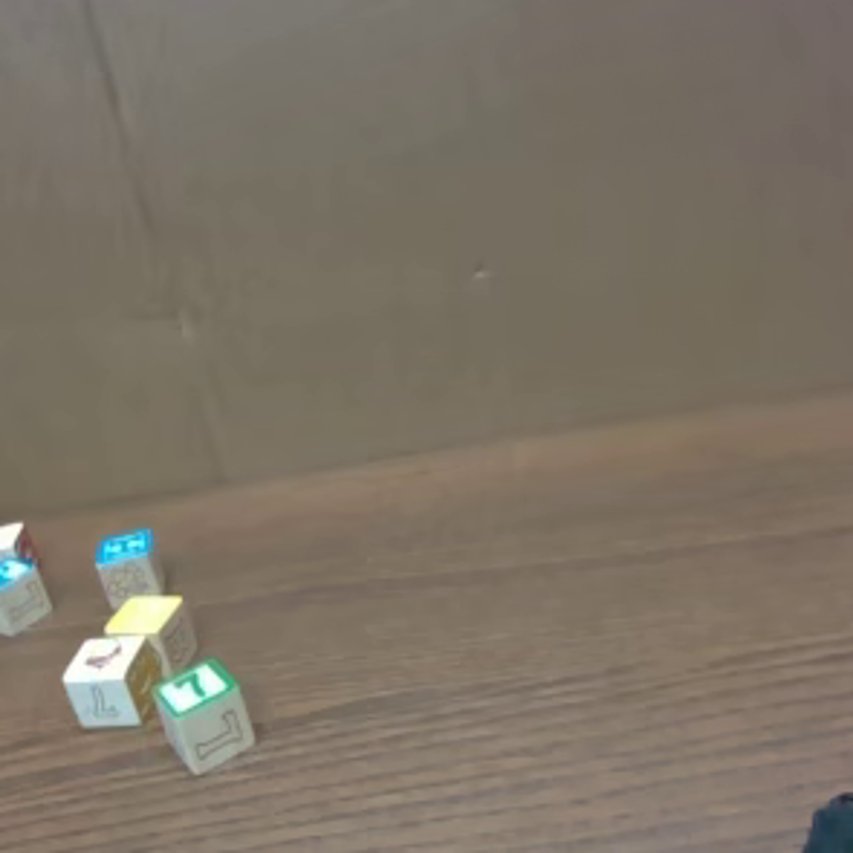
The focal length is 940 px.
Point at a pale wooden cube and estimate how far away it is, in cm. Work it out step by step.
Position in the image: (203, 704)
Edges: (182, 671), (227, 761)
Size in the image = √((227 − 182)² + (761 − 671)²) = 101 px
Actual size ≈ 4.2 cm
Depth = focal length × actual size / size in the image = 940 × 4.2 / 101 = 39.1 cm
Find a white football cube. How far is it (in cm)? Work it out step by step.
Position in the image: (114, 672)
Edges: (111, 637), (111, 727)
Size in the image = 727 − 637 = 90 px
Actual size ≈ 4.0 cm
Depth = focal length × actual size / size in the image = 940 × 4.0 / 90 = 41.8 cm
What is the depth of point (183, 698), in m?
0.39
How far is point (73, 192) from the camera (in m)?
0.58
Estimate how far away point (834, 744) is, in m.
0.33
